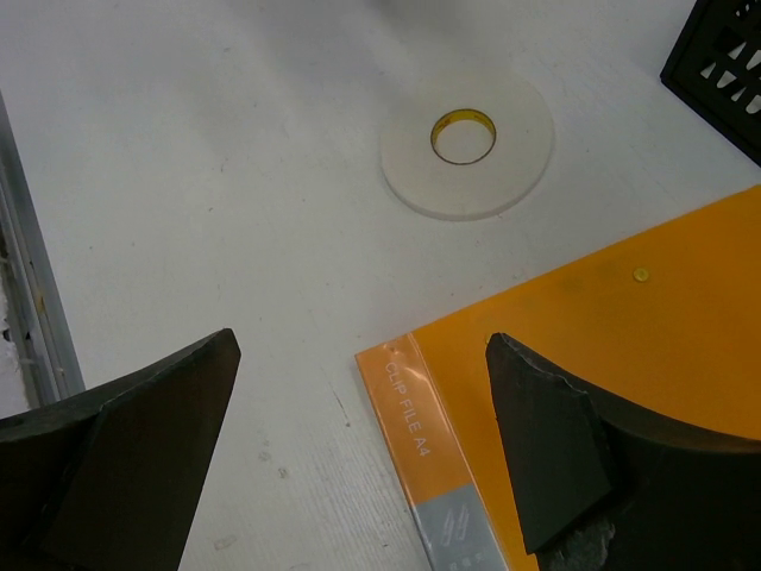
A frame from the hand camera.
Q: A horizontal line sweeps down the photo from the top edge. Which of the clip file or the roll does it touch first?
A: the roll
B: the clip file
A: A
Q: If the roll were packed so it is in the same image column as the clip file, would that mean pushing it right?
A: yes
B: no
A: A
Q: If this picture were projected onto a translucent screen, which side would the roll be on for someone watching from behind it: left or right?
A: right
B: left
A: B
Q: Is the clip file's pixel x-coordinate less than half the image width?
A: no
B: yes
A: A
